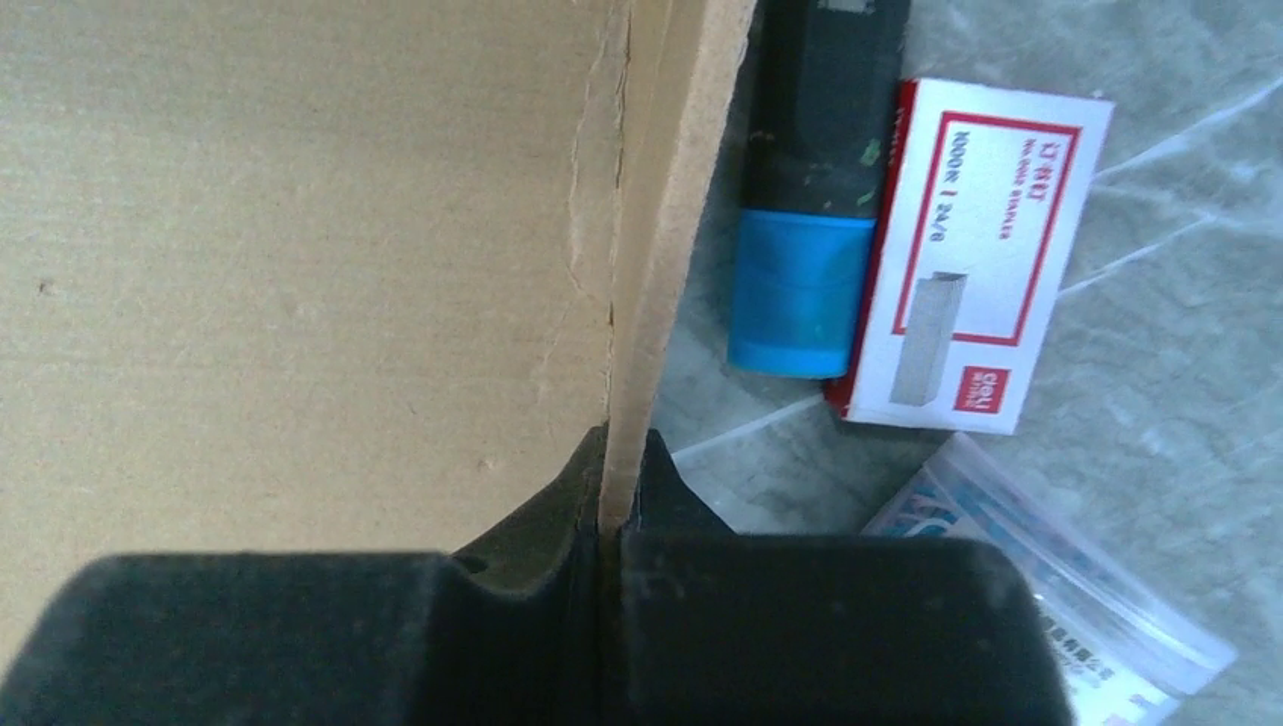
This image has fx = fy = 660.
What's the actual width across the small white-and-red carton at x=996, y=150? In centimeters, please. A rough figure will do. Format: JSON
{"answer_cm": 4}
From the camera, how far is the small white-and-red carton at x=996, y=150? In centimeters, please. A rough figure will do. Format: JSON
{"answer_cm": 12}
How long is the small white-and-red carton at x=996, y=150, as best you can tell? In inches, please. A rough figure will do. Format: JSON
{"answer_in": 3}
